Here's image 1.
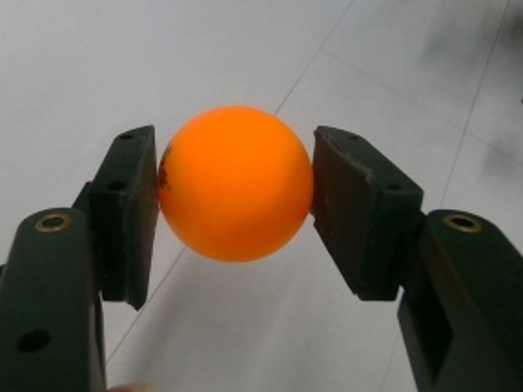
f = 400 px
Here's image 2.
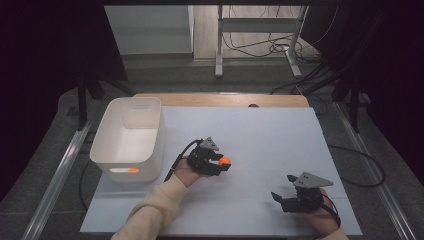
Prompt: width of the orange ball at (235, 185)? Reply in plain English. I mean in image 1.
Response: I'd say 4.3cm.

